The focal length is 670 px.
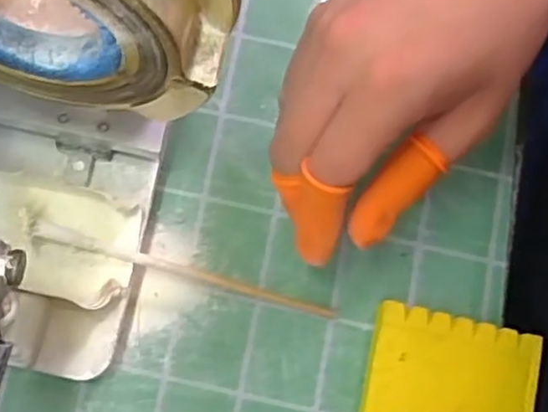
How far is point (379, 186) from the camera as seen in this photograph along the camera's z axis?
29.0 cm

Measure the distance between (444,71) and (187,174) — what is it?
148mm

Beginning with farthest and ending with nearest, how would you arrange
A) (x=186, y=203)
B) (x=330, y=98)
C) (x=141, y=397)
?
1. (x=186, y=203)
2. (x=141, y=397)
3. (x=330, y=98)

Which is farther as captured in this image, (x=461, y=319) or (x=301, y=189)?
(x=461, y=319)

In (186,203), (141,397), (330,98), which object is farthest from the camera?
(186,203)

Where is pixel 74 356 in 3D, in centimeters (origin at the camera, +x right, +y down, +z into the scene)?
(-9.4, 7.1, 29.9)

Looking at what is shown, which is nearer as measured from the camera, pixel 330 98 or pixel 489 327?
pixel 330 98

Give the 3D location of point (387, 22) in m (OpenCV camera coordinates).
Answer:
(0.040, -0.065, 0.257)

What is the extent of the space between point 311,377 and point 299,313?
33mm

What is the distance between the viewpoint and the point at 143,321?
0.33m

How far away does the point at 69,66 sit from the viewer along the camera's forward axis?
0.750ft

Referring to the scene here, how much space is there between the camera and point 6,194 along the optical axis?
12.38 inches

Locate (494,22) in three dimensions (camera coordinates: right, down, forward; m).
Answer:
(0.078, -0.065, 0.263)

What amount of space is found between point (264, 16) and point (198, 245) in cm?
13.8

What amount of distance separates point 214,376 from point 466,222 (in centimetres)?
15.8

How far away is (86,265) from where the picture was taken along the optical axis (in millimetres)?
309

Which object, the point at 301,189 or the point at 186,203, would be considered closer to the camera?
the point at 301,189

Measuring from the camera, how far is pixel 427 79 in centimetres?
25.5

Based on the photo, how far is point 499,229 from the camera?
37.5 centimetres

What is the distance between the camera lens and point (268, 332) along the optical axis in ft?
1.11

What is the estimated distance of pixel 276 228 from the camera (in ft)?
1.16

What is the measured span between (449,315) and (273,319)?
3.44 inches

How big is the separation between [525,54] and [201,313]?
182 millimetres
